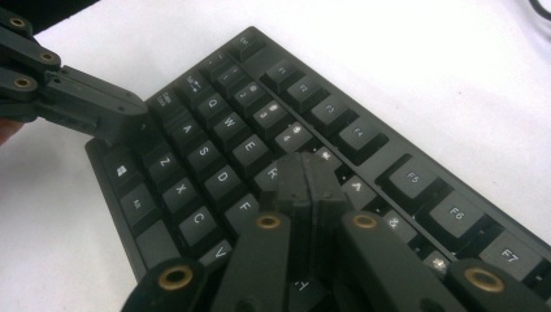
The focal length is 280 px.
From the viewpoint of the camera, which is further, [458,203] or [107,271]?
[107,271]

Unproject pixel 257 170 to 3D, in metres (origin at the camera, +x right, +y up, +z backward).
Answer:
(-0.008, -0.007, -0.128)

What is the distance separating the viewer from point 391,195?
0.111m

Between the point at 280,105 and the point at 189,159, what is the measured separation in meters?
0.052

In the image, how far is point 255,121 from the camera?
0.141 meters

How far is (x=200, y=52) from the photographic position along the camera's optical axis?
0.211m

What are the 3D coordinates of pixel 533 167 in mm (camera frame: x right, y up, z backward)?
(115, -5, -124)

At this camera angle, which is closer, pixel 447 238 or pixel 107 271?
pixel 447 238

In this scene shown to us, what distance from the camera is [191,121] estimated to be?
150mm

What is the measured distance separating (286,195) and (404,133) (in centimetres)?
9.6

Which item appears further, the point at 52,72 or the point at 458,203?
the point at 52,72

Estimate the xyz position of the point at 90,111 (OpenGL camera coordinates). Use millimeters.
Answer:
(-88, 21, -134)

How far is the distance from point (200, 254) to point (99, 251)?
0.068 metres

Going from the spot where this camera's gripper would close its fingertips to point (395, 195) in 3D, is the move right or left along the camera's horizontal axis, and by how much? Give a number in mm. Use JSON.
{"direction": "right", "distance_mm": 38}

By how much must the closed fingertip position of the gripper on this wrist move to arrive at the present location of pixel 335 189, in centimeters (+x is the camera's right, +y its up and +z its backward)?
(0.8, -0.3, 3.2)

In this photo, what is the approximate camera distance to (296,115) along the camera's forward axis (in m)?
0.140

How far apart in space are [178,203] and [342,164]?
2.96 inches

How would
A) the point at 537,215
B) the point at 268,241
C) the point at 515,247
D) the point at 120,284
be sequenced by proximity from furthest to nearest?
the point at 120,284 → the point at 537,215 → the point at 515,247 → the point at 268,241

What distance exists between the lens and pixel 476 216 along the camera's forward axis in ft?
0.322

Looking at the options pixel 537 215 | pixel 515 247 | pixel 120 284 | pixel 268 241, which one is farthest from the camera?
pixel 120 284

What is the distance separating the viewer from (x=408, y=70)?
164mm

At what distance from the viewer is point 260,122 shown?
0.139 meters

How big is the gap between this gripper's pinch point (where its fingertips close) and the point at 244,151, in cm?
3.2

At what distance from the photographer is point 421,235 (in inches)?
3.95

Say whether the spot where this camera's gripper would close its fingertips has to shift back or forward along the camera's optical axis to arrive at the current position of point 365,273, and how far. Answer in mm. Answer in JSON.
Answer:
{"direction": "back", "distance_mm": 58}

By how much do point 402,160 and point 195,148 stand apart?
0.316 feet

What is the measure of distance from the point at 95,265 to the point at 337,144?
13.5cm
